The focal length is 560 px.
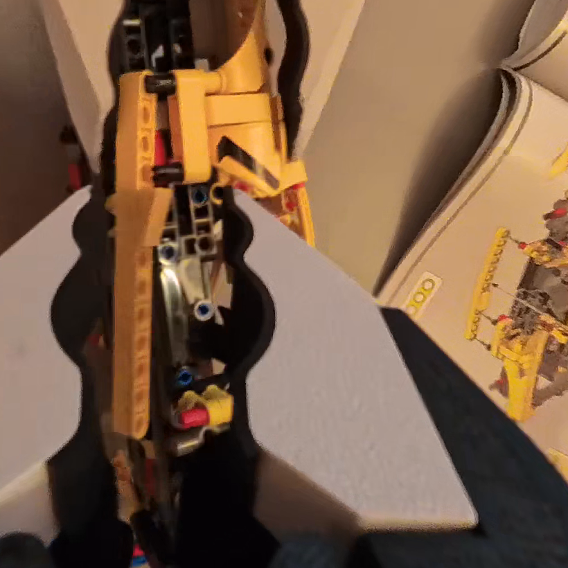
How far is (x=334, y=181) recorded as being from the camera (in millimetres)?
305

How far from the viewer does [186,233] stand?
0.570ft

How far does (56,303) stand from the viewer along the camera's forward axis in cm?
8.9

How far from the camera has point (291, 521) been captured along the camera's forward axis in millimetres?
73

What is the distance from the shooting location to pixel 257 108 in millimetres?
164

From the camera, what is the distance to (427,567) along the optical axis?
0.213 feet
